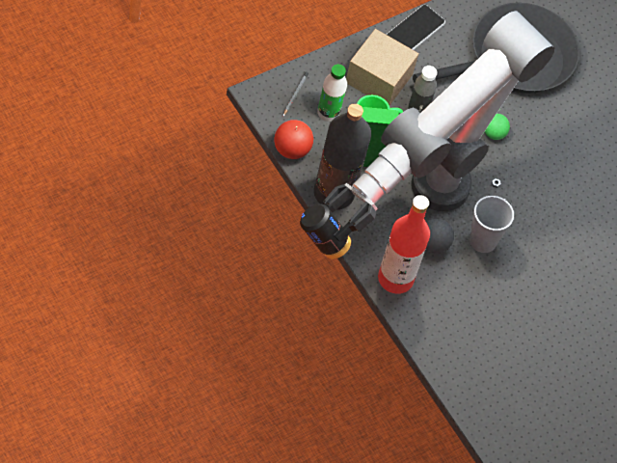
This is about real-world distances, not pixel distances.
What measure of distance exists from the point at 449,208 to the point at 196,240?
3.293ft

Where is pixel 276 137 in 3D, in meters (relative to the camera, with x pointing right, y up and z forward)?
(-0.068, 0.199, 4.333)

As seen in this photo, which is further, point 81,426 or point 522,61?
point 81,426

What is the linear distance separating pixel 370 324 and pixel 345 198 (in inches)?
40.06

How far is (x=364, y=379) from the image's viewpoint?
5.016 metres

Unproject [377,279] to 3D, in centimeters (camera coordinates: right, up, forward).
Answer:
(14.3, -9.9, 424.6)

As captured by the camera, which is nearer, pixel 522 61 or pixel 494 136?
pixel 522 61

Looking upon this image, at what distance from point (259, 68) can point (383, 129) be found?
4.084 feet

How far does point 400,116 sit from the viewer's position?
4091mm

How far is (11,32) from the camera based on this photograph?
17.744 ft

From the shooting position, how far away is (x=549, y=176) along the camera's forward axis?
4.431 metres

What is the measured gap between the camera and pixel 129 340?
4.989 metres

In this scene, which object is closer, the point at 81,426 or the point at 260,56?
the point at 81,426

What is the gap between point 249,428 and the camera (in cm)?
491.0

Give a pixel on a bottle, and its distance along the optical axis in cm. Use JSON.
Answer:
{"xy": [333, 94], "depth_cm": 434.2}

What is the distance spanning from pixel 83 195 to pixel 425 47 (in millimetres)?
1082

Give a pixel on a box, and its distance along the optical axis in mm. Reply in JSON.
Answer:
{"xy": [382, 67], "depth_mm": 4421}

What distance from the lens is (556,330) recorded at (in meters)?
4.237

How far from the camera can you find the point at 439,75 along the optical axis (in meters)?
4.455
